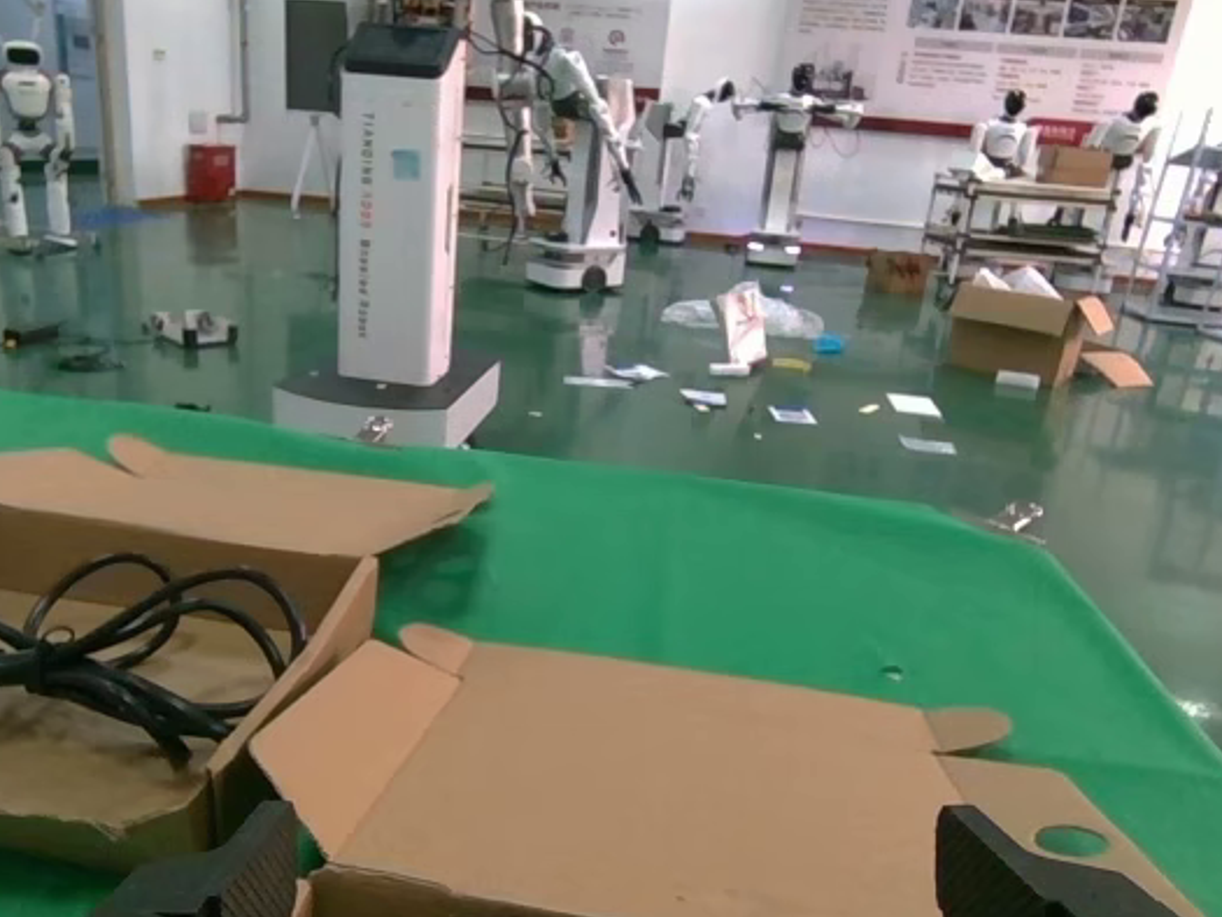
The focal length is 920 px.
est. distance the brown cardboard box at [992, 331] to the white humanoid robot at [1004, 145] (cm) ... 219.5
